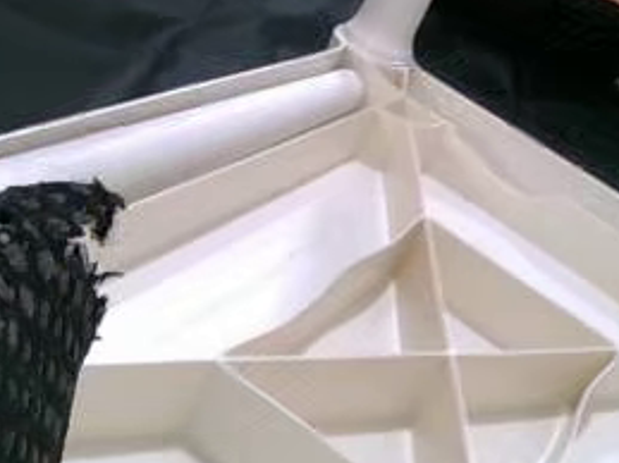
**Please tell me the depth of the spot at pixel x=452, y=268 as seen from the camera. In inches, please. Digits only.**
15.2

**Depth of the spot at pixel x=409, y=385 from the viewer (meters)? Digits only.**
0.289

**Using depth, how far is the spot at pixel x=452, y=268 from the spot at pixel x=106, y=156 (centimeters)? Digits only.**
14.5

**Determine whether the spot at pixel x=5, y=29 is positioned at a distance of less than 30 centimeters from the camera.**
Nope

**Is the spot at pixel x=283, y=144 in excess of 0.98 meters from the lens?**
Nope

